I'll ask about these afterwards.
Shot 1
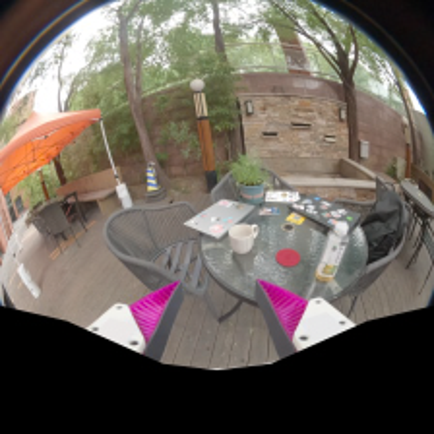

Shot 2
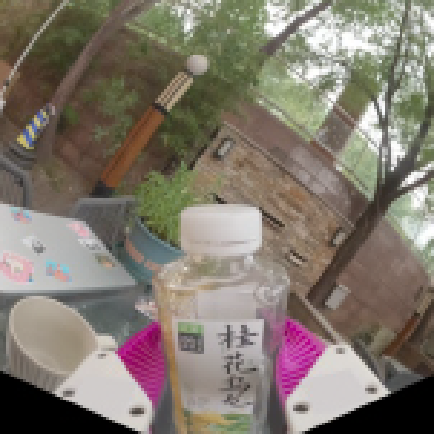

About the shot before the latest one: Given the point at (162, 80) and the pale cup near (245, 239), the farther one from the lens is the point at (162, 80).
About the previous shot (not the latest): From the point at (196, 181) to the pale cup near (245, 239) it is 9.9 ft.
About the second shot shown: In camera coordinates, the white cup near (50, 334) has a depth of 0.7 ft.
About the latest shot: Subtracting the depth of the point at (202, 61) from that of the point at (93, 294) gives -5.8 ft.
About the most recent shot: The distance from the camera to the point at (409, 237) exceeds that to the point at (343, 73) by 2.4 ft.
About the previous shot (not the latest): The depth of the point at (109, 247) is 2.3 ft.
